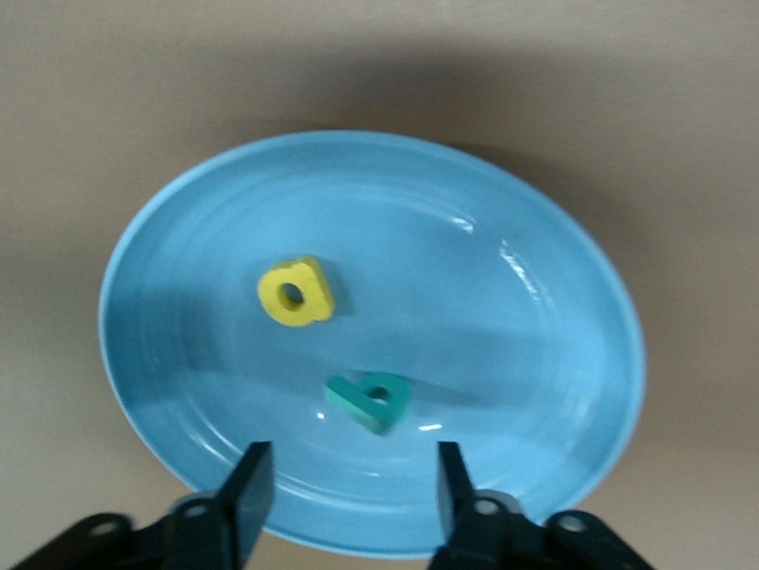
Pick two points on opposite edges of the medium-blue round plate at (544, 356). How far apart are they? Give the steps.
Real size ≈ 19.0 cm
Opposite edges: (99, 317), (645, 372)
Size in the image = √((645 − 99)² + (372 − 317)²) = 549 px
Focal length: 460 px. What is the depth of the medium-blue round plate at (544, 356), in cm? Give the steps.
Distance from the camera = focal length × real size ÷ size in the image = 460 × 19.0 ÷ 549 = 15.9 cm
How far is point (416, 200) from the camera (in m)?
0.15
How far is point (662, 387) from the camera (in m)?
0.19
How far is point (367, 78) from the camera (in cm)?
14.0
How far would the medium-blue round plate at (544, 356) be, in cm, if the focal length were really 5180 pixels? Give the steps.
Distance from the camera = focal length × real size ÷ size in the image = 5180 × 19.0 ÷ 549 = 179.3 cm
